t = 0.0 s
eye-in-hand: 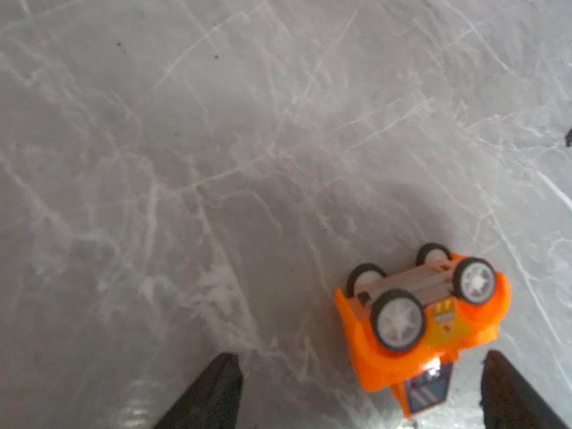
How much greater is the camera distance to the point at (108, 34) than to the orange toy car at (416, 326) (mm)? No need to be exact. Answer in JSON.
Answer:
{"estimate_mm": 26}
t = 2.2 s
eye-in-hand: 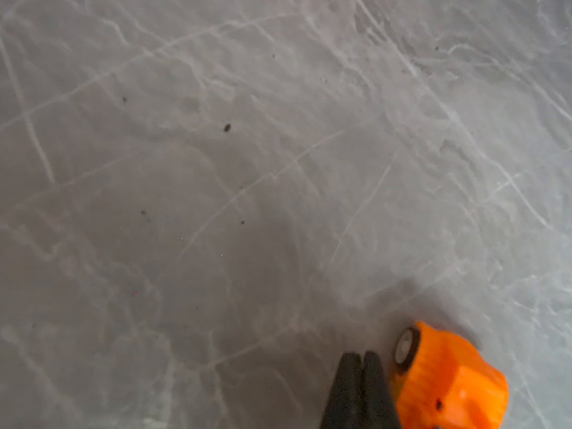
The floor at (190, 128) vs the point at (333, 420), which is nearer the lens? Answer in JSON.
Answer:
{"estimate": "point at (333, 420)"}
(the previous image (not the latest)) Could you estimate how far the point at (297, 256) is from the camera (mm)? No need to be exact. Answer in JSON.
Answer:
{"estimate_mm": 116}
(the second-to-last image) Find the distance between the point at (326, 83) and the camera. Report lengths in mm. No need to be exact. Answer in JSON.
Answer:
{"estimate_mm": 113}
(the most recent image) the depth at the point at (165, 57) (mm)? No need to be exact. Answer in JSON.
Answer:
{"estimate_mm": 112}
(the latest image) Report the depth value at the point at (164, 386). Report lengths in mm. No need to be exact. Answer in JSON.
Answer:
{"estimate_mm": 114}
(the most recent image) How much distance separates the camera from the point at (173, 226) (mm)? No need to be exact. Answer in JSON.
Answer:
{"estimate_mm": 113}
